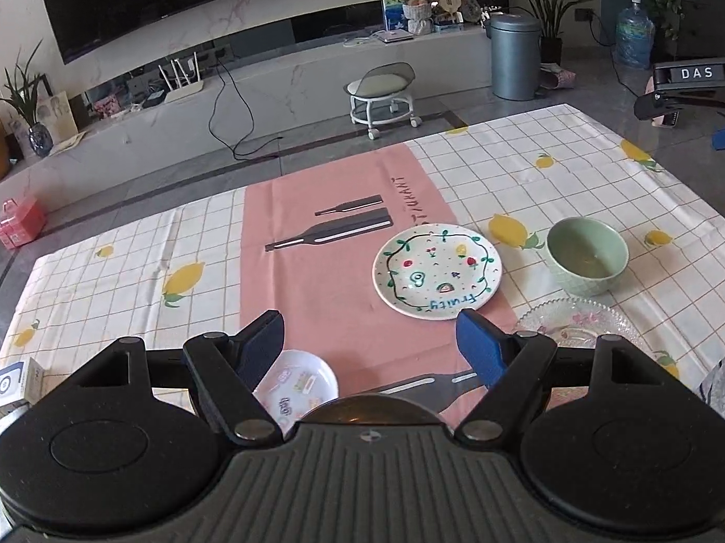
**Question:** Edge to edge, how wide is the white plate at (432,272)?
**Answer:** About 14.9 cm.

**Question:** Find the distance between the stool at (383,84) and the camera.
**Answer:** About 149.9 cm.

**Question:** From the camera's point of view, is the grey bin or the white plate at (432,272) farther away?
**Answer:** The grey bin.

